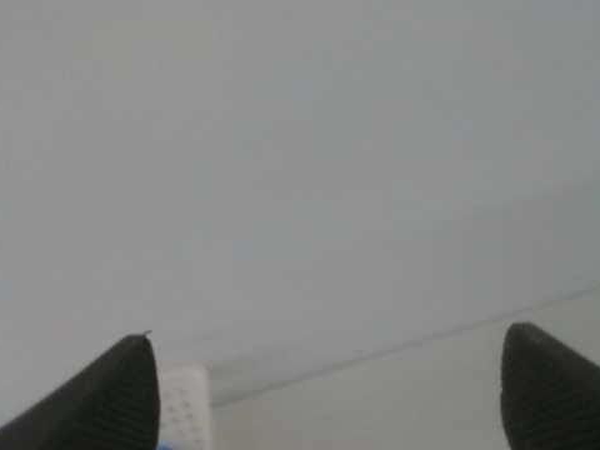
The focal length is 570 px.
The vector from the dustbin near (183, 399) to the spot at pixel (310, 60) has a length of 364 mm.
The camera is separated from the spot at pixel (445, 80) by 615 mm.
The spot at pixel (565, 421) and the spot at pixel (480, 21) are 571 mm apart.
